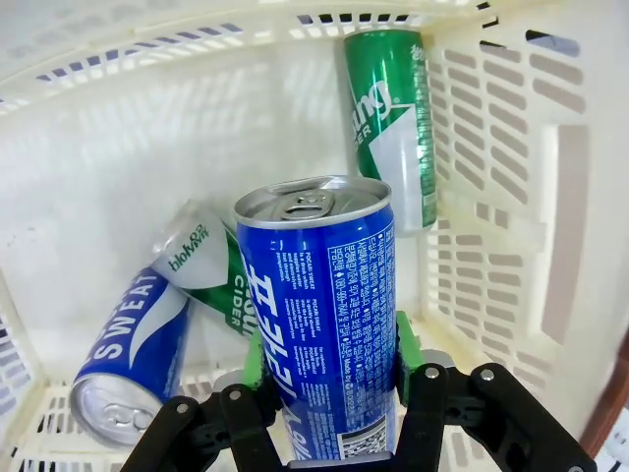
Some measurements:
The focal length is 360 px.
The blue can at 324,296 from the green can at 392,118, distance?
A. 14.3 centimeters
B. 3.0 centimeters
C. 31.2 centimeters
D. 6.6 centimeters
A.
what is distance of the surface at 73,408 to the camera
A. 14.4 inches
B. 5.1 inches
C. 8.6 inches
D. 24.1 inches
B.
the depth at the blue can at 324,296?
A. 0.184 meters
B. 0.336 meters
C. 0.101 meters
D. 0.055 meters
C.
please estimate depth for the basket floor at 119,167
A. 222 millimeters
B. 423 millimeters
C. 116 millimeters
A.
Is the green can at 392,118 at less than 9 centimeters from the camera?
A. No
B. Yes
A.
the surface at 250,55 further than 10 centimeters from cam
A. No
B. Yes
B.
